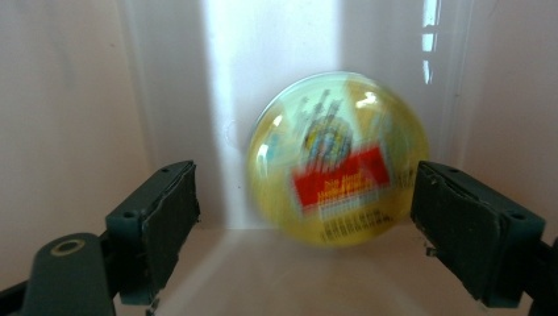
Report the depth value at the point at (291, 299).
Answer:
That's 4.2 inches.
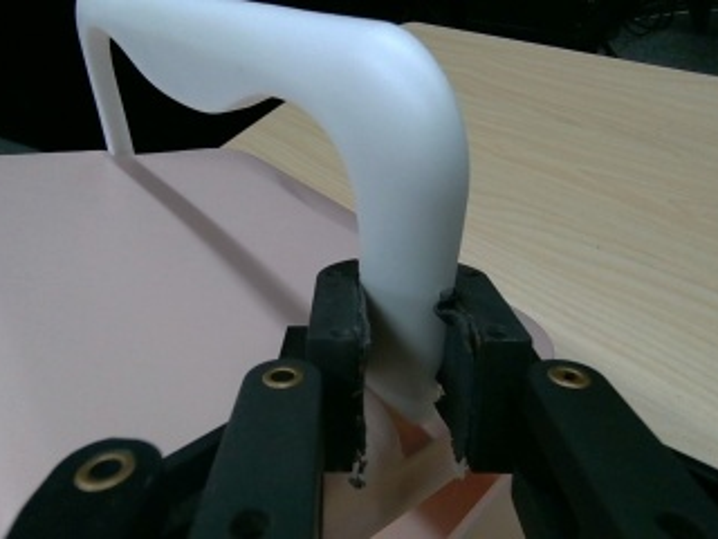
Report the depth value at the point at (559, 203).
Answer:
That's 15.6 inches.
